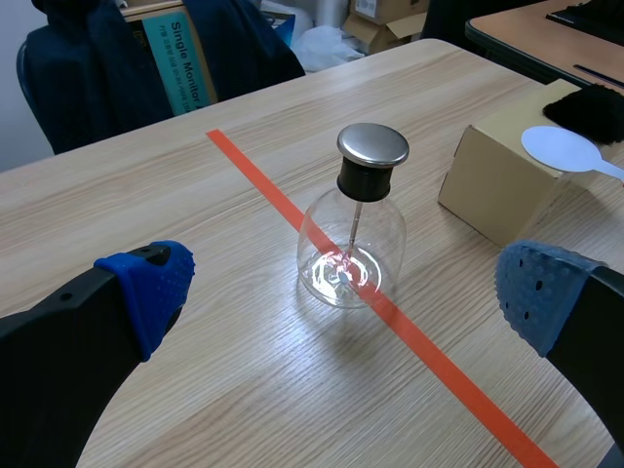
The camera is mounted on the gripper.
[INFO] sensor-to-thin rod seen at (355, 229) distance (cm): 29.5
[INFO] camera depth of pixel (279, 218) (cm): 42.3
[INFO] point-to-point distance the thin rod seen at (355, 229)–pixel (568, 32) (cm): 82.8
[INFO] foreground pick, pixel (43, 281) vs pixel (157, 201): pixel (43, 281)
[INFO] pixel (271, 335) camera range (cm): 33.2
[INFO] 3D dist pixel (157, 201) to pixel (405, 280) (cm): 28.7
